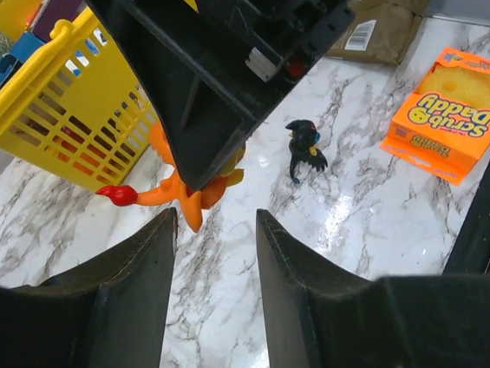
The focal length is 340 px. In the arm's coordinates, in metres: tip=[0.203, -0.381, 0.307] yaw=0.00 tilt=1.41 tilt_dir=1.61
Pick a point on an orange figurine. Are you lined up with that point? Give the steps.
Orange figurine: pixel (194, 201)
Spot straight below the gripper: (293, 312)
Offset right in the picture: about -0.019 m
Offset up in the picture: about 0.020 m
Picture right, in the arm's axes = (cos(yaw), sin(yaw)) = (cos(0.00), sin(0.00)) = (1.000, 0.000)
Picture up, in the arm's axes = (-sin(yaw), cos(yaw)) = (0.000, 1.000)
Move = offset right * picture right + offset up * picture up = -0.019 * (1.000, 0.000) + 0.020 * (0.000, 1.000) = (-0.019, 0.020) m
New position = tip + move = (0.203, -0.381) + (-0.019, 0.020) = (0.184, -0.361) m
Distance to move = sqrt((-0.019)^2 + 0.020^2) = 0.028 m
Lined up (within 0.02 m)? 0.028 >= 0.02, so no
